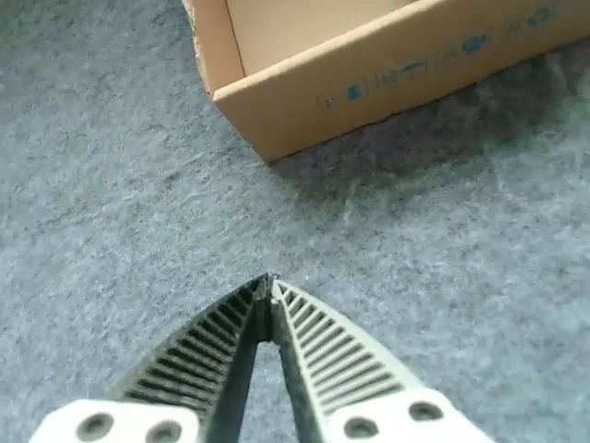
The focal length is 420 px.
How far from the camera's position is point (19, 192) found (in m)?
0.237

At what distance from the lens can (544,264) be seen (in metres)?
0.142

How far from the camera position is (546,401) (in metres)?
0.130

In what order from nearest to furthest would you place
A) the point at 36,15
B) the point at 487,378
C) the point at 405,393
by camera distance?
1. the point at 405,393
2. the point at 487,378
3. the point at 36,15

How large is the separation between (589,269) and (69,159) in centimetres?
24.6

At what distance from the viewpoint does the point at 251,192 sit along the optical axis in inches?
7.37

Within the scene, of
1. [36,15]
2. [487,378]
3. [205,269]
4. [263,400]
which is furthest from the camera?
[36,15]

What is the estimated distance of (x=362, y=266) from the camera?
6.34 inches

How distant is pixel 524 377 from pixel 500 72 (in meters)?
0.114

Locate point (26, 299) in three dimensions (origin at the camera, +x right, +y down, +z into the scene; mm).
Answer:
(-136, 39, 211)

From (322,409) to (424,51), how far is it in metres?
0.122

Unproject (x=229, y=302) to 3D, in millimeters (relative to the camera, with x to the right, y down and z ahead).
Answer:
(-18, 23, 116)

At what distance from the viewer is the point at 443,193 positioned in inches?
6.28

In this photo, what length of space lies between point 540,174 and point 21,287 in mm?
243

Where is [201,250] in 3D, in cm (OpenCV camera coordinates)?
(-4.2, 1.3, 18.7)

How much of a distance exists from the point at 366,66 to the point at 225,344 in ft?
0.343

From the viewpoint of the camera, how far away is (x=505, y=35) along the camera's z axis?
5.85 inches

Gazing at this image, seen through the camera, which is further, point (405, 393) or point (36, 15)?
point (36, 15)

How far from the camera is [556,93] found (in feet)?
0.516

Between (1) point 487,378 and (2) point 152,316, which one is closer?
(1) point 487,378

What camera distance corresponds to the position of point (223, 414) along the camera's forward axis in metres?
0.085

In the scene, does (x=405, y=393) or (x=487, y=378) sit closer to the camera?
(x=405, y=393)

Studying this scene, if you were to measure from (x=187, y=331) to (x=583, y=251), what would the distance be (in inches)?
5.07
